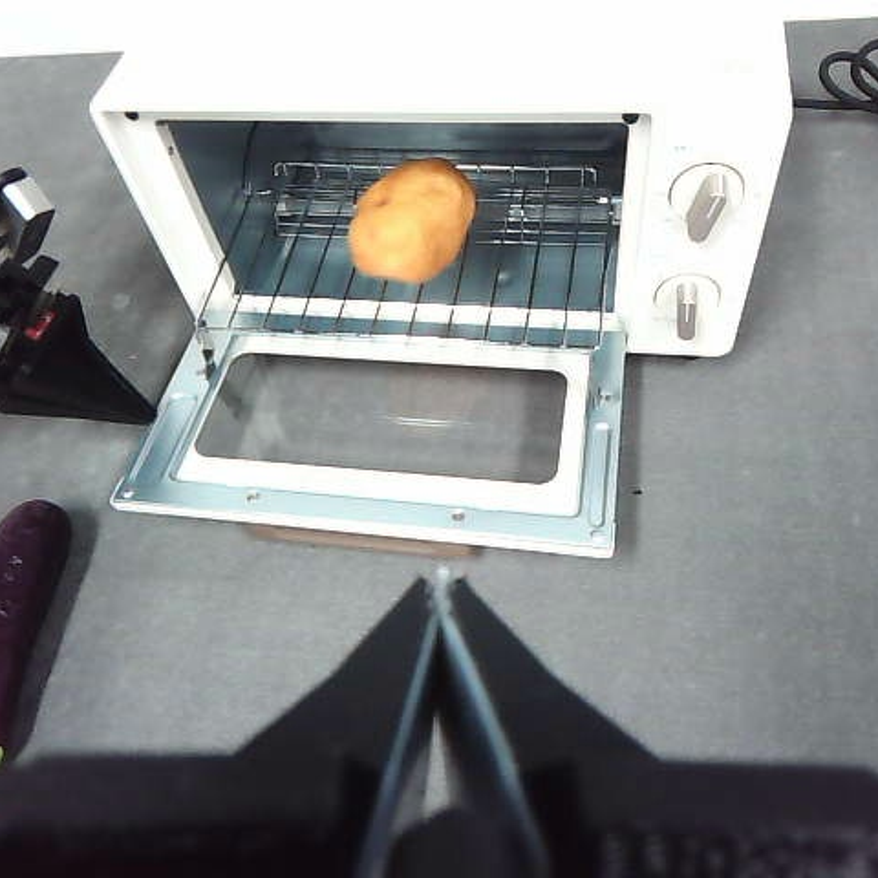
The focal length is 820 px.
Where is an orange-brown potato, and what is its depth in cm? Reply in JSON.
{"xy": [412, 222], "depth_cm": 47.7}
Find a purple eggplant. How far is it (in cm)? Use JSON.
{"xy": [2, 622], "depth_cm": 45.0}
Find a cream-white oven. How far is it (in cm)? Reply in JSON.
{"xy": [450, 81], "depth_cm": 42.0}
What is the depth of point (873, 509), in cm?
48.7
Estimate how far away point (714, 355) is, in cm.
52.9
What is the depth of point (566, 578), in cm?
47.9
